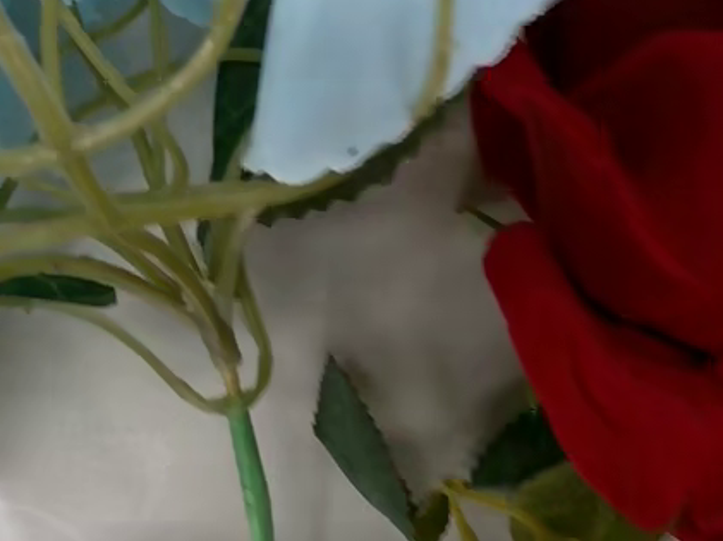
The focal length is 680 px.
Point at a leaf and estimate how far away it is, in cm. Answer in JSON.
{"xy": [344, 425], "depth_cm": 14.9}
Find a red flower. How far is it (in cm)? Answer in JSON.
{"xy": [636, 138], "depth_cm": 8.0}
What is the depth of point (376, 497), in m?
0.154
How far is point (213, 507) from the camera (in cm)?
15.6
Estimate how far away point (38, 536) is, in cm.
15.2
